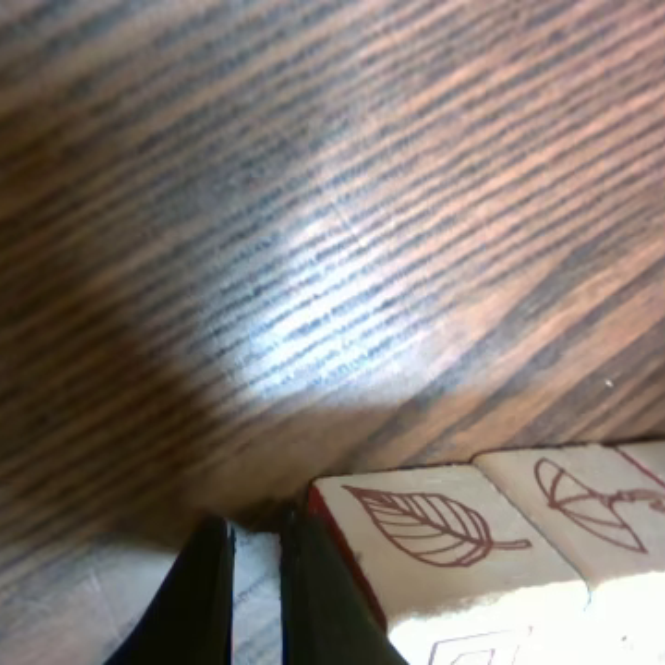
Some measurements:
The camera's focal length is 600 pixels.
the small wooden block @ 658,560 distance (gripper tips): 6 cm
